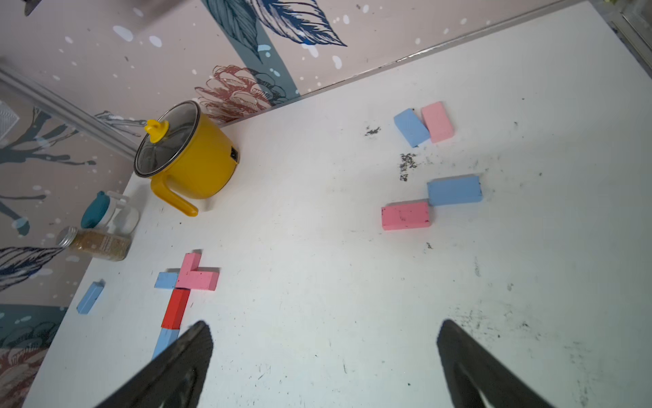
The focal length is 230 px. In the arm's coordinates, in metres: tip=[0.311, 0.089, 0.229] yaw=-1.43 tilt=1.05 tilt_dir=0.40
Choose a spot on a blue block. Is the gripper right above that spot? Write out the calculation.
Blue block: at (454, 190)
Spot straight below the gripper: (401, 341)
Gap right in the image ≈ 0.094 m
Gap up in the image ≈ 0.158 m
Image right, in the arm's axes = (cos(yaw), sin(yaw)) = (cos(-1.43), sin(-1.43)) = (0.140, -0.990)
Image up, in the arm's axes = (-sin(yaw), cos(yaw)) = (0.990, 0.140)
Move = gap right × image right + gap up × image up = 0.094 × (0.140, -0.990) + 0.158 × (0.990, 0.140) = (0.170, -0.071) m
Target = tip + move = (0.311, 0.089) + (0.170, -0.071) = (0.481, 0.018) m
Length of the move = √(0.170² + (-0.071)²) = 0.184 m
Lined up (within 0.02 m)? 0.184 ≥ 0.02, so no
